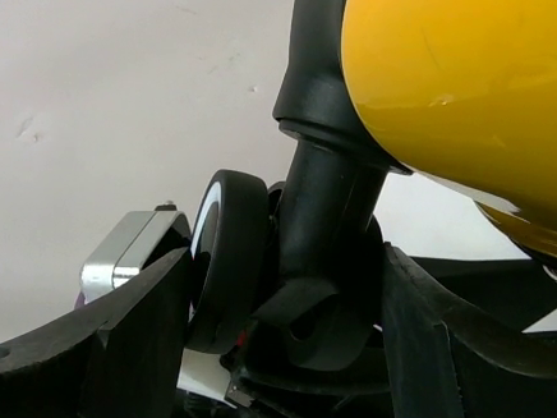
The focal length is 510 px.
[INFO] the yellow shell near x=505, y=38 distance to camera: 0.078 metres
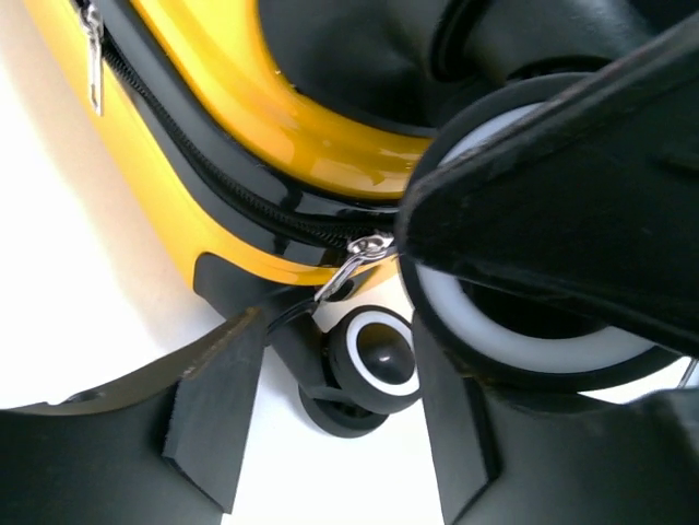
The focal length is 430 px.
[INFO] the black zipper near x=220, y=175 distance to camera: 0.134 metres
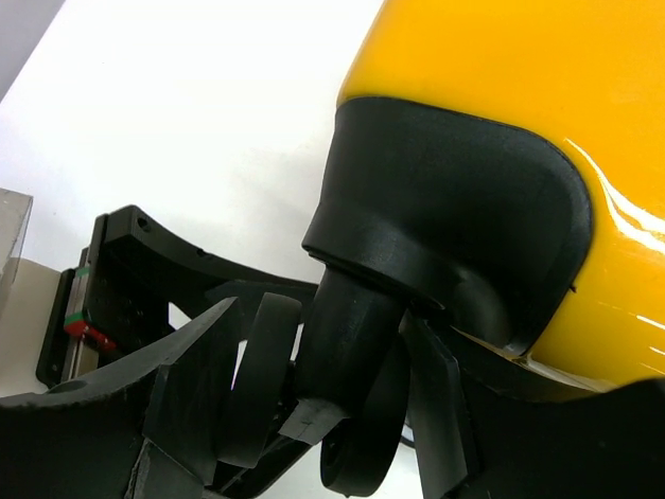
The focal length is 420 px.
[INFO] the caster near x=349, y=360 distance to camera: 0.114 metres
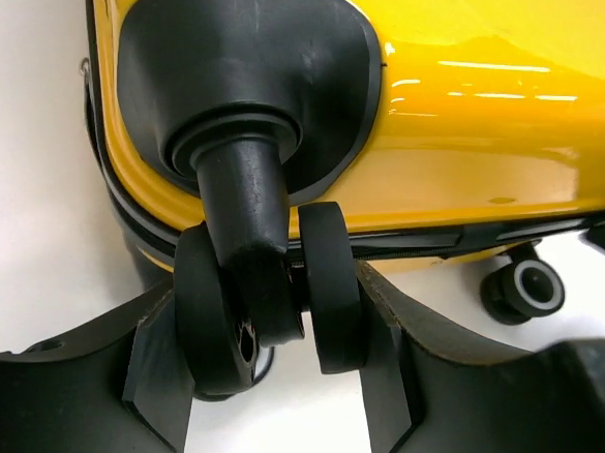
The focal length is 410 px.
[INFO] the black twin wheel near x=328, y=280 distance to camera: 0.105 metres
